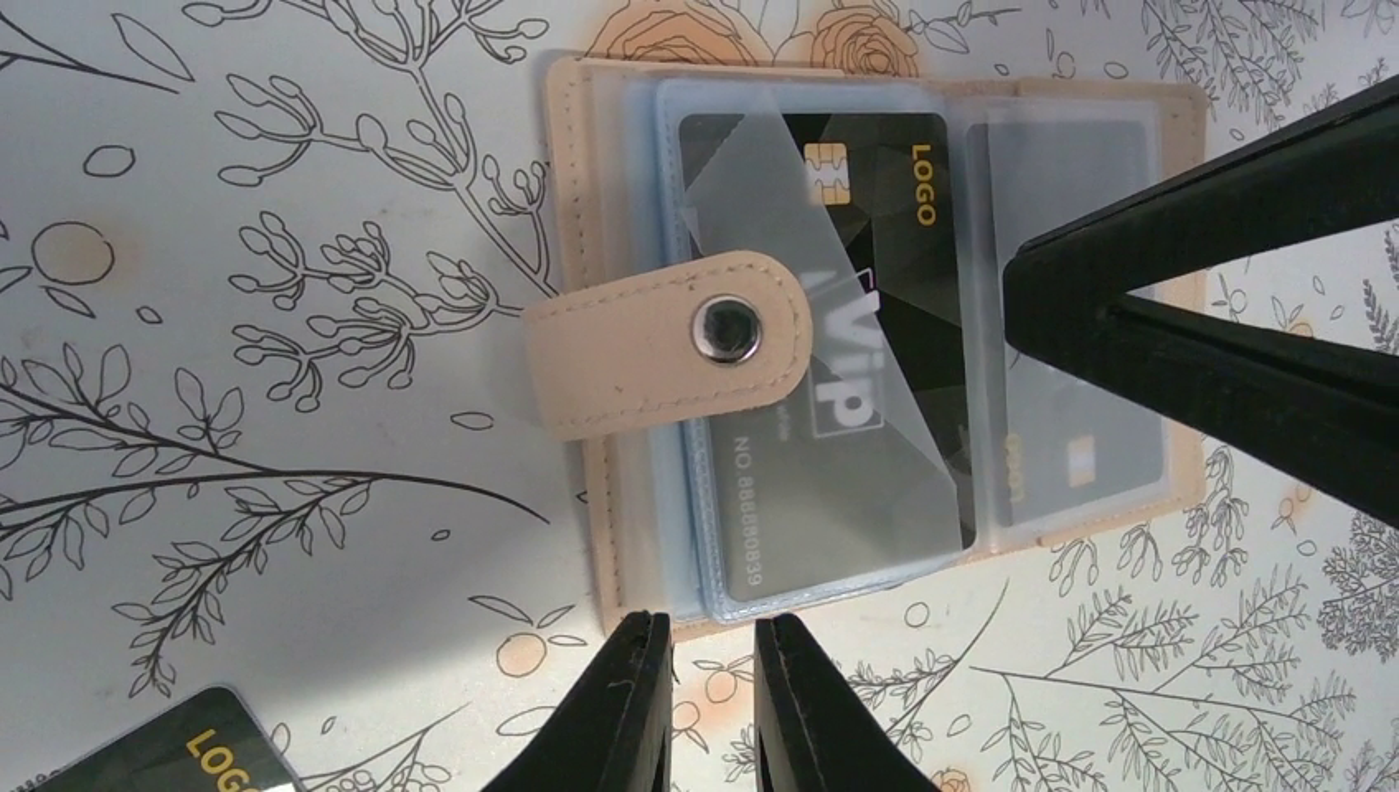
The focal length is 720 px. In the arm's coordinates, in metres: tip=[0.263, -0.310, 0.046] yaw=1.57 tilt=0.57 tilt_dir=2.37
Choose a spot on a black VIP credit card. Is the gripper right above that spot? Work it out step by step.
Black VIP credit card: at (202, 749)
Going straight down, the gripper lands at: (634, 578)
Offset right in the image ≈ -0.068 m
Offset up in the image ≈ -0.018 m
Image right, in the arm's axes = (cos(yaw), sin(yaw)) = (cos(1.57), sin(1.57)) = (0.001, 1.000)
Image up, in the arm's axes = (-sin(yaw), cos(yaw)) = (-1.000, 0.001)
Move = offset right * image right + offset up * image up = -0.068 * (0.001, 1.000) + (-0.018) * (-1.000, 0.001) = (0.018, -0.068) m
Target = tip + move = (0.263, -0.310) + (0.018, -0.068) = (0.281, -0.378) m
Distance to move = sqrt(0.018^2 + (-0.068)^2) = 0.070 m
Lined up (within 0.02 m)? 0.070 >= 0.02, so no
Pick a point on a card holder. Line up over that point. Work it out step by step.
Card holder: at (629, 378)
Going straight down, the gripper lands at: (634, 578)
Offset right in the image ≈ -0.007 m
Offset up in the image ≈ 0.037 m
Image right, in the arm's axes = (cos(yaw), sin(yaw)) = (cos(1.57), sin(1.57)) = (0.001, 1.000)
Image up, in the arm's axes = (-sin(yaw), cos(yaw)) = (-1.000, 0.001)
Move = offset right * image right + offset up * image up = -0.007 * (0.001, 1.000) + 0.037 * (-1.000, 0.001) = (-0.037, -0.007) m
Target = tip + move = (0.263, -0.310) + (-0.037, -0.007) = (0.226, -0.317) m
Distance to move = sqrt((-0.037)^2 + (-0.007)^2) = 0.038 m
Lined up before moving (within 0.02 m)? 0.038 >= 0.02, so no
